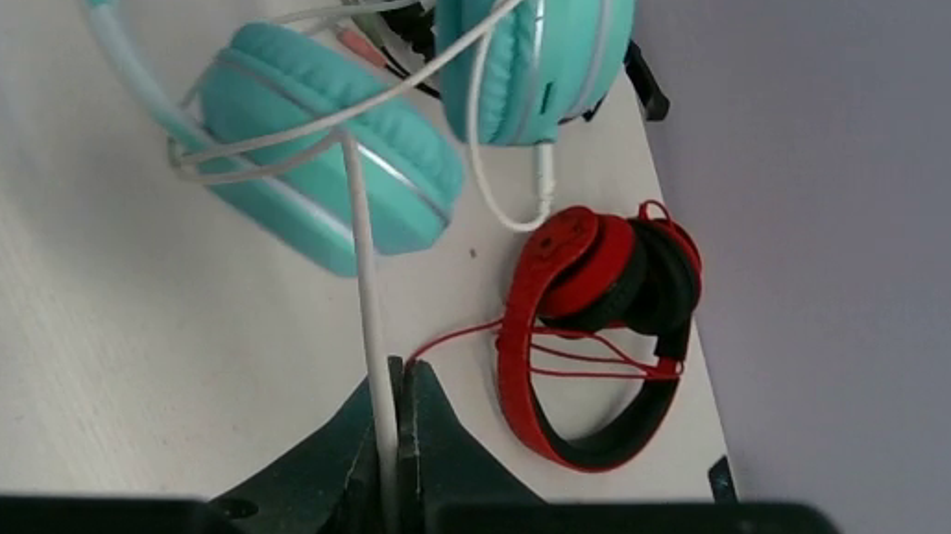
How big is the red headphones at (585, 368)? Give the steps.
Physical span ≈ 17.1 cm
Edges: (560, 463), (625, 218)
Span in the image = √((625 − 560)² + (463 − 218)²) = 253 px
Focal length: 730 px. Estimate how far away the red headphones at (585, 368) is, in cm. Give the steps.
Distance from the camera = focal length × physical span ÷ span in the image = 730 × 17.1 ÷ 253 = 49.3 cm
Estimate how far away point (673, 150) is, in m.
0.608
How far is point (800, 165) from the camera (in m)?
0.531
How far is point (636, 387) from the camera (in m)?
0.585
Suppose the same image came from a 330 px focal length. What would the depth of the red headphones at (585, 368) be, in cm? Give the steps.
Distance from the camera = focal length × physical span ÷ span in the image = 330 × 17.1 ÷ 253 = 22.3 cm
